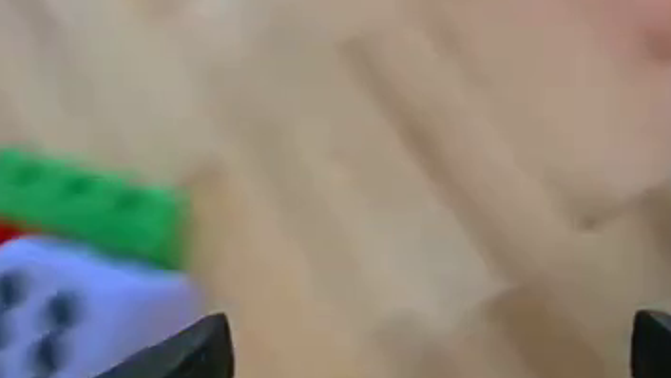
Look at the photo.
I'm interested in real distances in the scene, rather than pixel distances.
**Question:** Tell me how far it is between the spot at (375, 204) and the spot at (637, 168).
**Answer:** It comes to 13cm.

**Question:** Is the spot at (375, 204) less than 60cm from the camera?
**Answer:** yep

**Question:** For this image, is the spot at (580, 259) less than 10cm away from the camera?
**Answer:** nope

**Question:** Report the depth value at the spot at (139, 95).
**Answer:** About 37cm from the camera.

